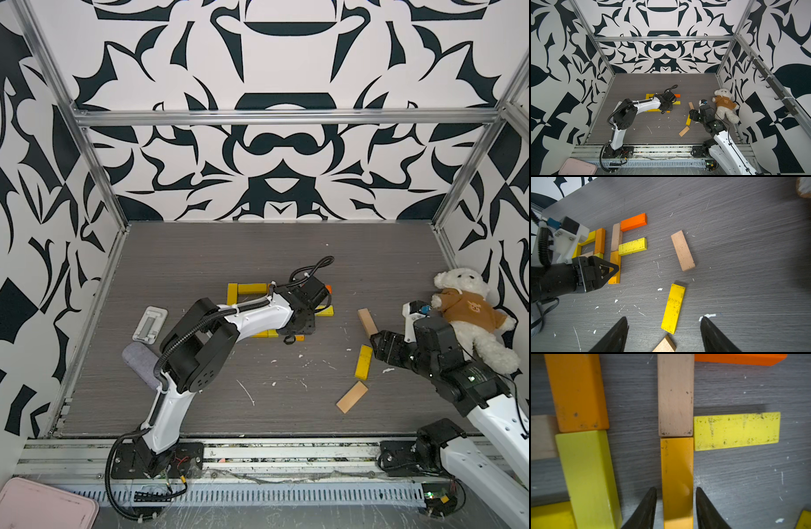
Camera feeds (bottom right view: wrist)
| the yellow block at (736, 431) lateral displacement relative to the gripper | right by 58 mm |
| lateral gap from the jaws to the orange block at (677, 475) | right by 3 mm |
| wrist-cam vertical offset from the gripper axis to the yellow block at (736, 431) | up by 52 mm |
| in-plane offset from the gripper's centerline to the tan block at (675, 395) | right by 2 mm / up by 81 mm |
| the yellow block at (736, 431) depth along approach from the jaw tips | 22 mm |
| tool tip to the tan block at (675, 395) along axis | 23 mm |
